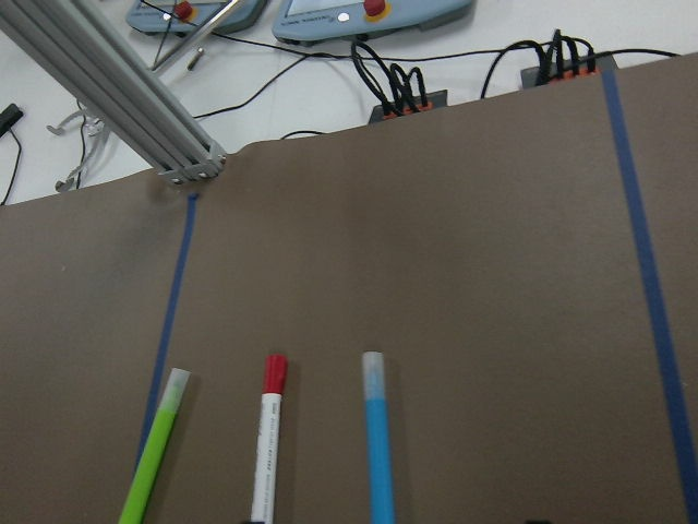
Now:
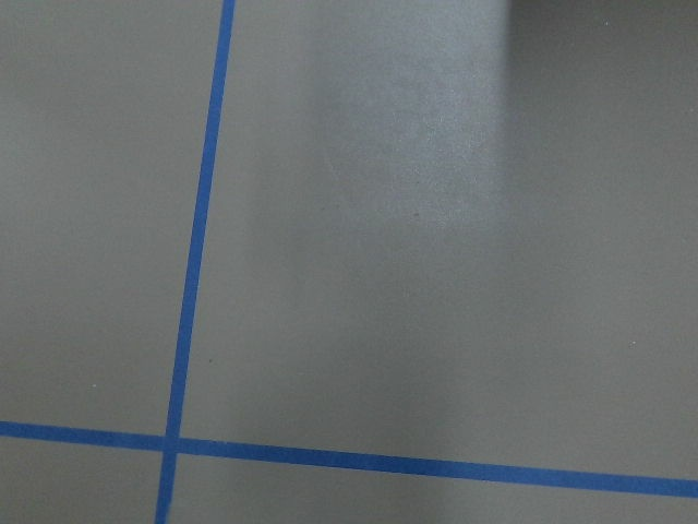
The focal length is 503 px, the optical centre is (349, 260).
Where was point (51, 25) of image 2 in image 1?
[387, 174]
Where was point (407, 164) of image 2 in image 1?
out of view
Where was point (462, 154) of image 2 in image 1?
out of view
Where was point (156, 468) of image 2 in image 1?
out of view
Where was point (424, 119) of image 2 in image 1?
out of view
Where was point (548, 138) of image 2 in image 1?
out of view
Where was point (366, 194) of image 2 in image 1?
out of view
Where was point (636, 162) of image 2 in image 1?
out of view
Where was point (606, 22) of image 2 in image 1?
out of view
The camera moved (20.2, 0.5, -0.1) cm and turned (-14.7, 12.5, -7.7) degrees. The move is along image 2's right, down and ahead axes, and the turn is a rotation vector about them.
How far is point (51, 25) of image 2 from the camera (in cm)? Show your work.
In image 1: (387, 174)
Lens distortion: small
With the camera's turn undone = (387, 174) rotated by (14.7, -12.5, 7.7) degrees = (297, 30)
Parallax in x = 297 - 51 = 246 px
Pixels from centre = 297 - 349 = -52 px
Depth = (focal length * move right - pixels from centre * move ahead) / parallax = (503 * 20.2 - (-52) * (-0.1)) / 246 = (10160.6 - 5.2) / 246 = 10155.4 / 246 = 41.3 cm
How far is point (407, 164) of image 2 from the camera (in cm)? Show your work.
In image 1: out of view, so can't triangulate
Estimated depth ~ 36.2 cm
